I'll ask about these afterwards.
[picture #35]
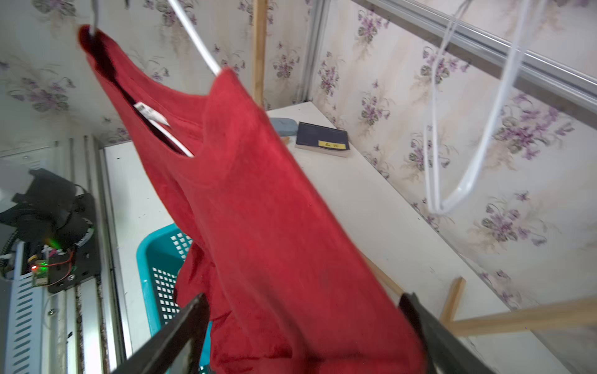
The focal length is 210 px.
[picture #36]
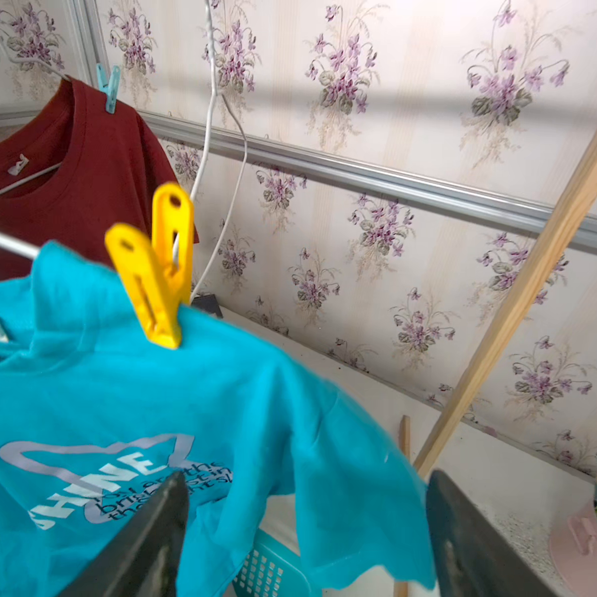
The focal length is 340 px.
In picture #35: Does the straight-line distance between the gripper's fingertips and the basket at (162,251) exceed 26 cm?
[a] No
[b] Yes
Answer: [b] Yes
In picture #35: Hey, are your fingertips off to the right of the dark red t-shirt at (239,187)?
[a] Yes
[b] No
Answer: [a] Yes
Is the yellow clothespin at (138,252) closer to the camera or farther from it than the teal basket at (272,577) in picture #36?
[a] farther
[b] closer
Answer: [b] closer
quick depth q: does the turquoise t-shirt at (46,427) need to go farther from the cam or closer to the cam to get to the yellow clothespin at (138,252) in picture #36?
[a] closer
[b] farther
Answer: [a] closer
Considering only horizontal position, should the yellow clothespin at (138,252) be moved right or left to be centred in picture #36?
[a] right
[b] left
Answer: [a] right
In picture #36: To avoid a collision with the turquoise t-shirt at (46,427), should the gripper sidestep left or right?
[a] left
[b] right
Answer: [b] right
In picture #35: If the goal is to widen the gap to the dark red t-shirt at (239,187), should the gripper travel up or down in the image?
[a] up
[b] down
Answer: [b] down
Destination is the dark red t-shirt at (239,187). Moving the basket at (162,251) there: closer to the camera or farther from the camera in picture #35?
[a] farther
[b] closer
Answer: [b] closer
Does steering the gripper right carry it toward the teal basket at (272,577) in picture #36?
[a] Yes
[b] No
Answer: [b] No
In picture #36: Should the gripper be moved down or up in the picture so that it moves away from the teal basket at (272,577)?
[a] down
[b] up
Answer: [b] up
